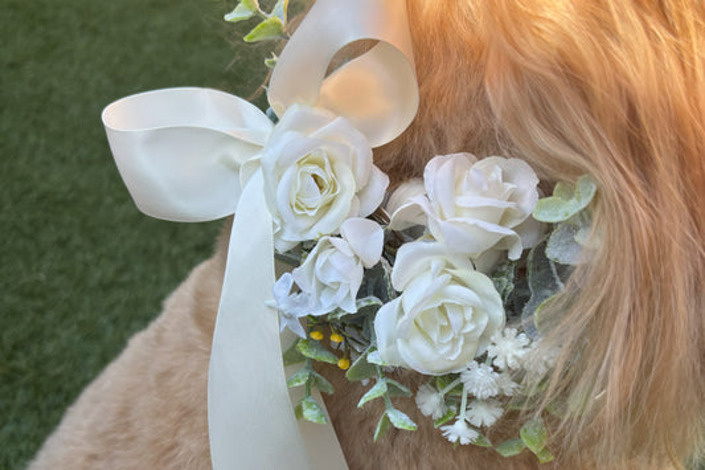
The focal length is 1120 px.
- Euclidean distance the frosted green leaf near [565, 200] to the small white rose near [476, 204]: 3.5 centimetres
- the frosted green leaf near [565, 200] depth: 44.1 centimetres
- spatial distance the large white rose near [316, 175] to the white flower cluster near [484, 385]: 11.4 centimetres
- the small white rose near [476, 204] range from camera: 44.7 centimetres
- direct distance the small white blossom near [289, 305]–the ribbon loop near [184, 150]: 9.2 centimetres
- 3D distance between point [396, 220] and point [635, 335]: 10.9 centimetres
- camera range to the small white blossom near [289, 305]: 47.9 centimetres
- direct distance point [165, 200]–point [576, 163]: 19.6 centimetres
